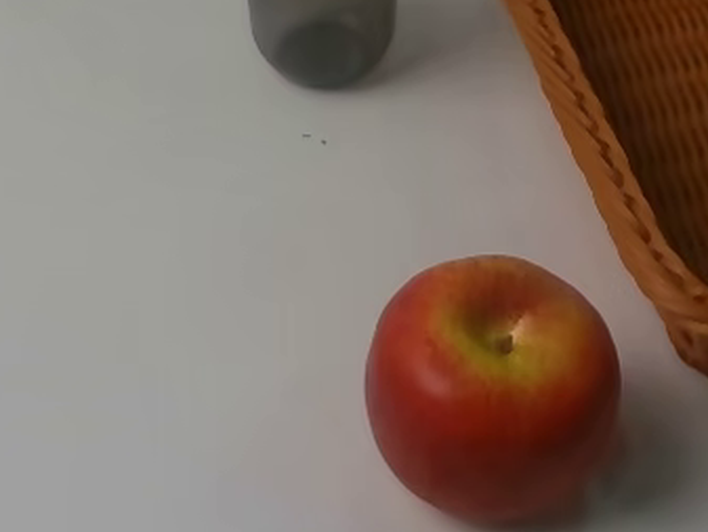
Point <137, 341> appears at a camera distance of 0.48 m.
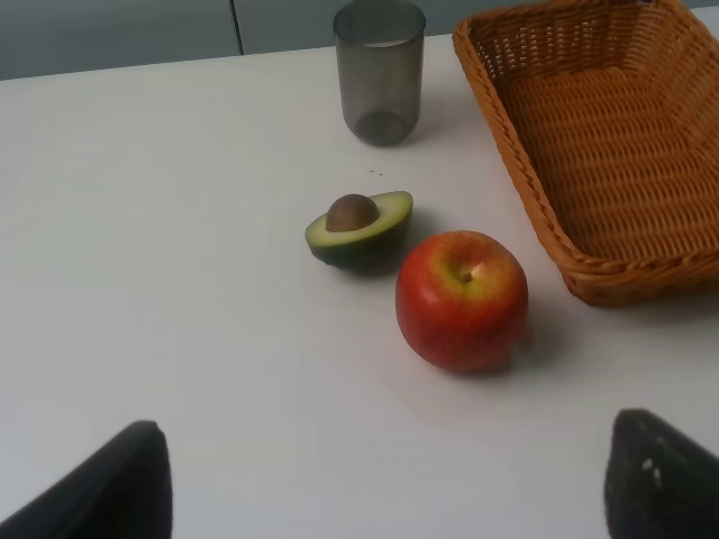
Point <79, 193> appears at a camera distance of 0.55 m.
